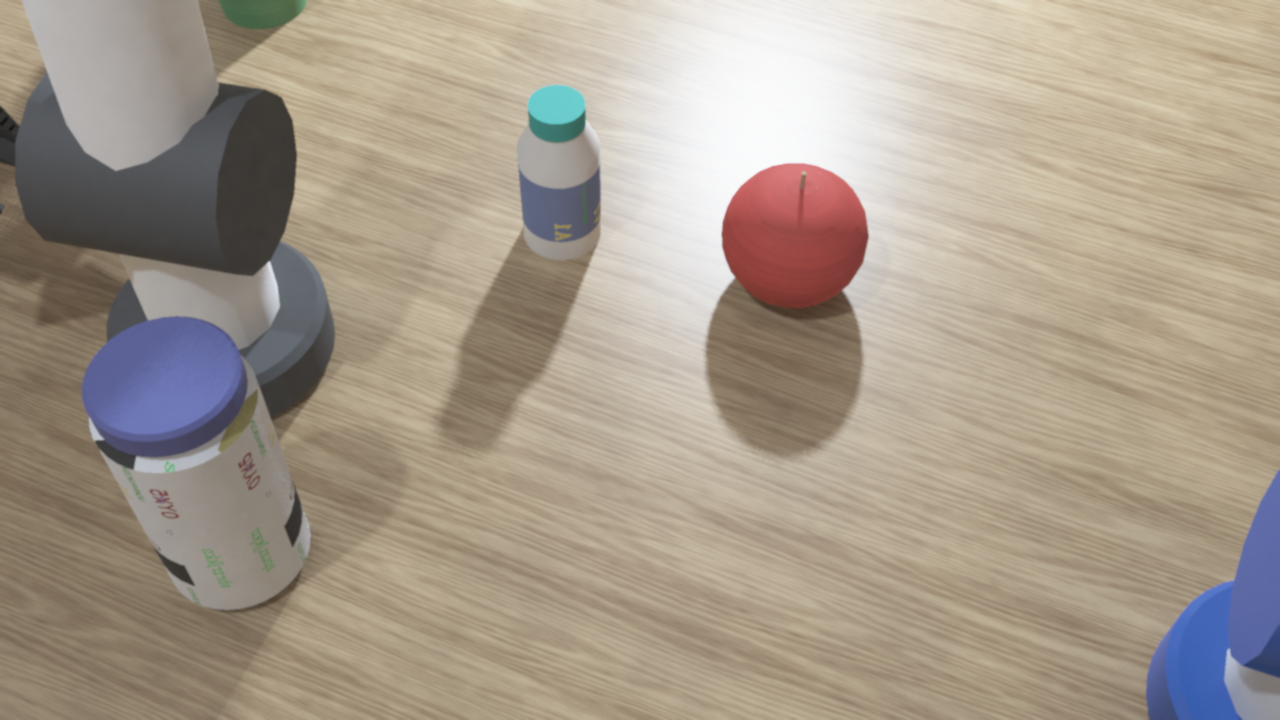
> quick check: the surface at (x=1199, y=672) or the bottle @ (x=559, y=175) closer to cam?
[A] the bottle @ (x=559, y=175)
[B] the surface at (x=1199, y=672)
[B]
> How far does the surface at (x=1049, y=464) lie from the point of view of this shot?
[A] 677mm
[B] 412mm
[A]
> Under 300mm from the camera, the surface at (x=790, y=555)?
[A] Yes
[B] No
[B]
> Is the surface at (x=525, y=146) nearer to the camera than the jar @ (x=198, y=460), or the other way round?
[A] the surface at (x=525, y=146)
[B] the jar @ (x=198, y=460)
[B]
